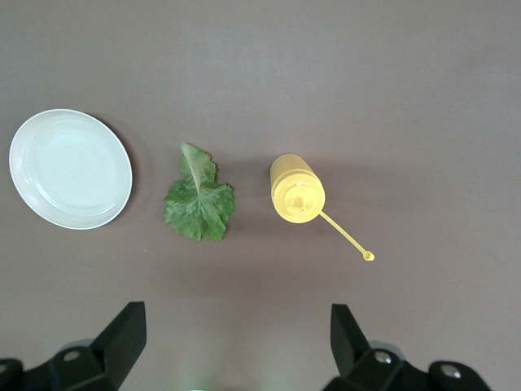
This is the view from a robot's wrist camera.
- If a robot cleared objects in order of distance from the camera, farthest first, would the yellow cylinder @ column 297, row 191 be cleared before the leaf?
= no
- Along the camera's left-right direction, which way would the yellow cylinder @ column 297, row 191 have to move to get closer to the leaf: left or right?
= left
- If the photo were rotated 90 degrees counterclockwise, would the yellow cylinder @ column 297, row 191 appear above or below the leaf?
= above
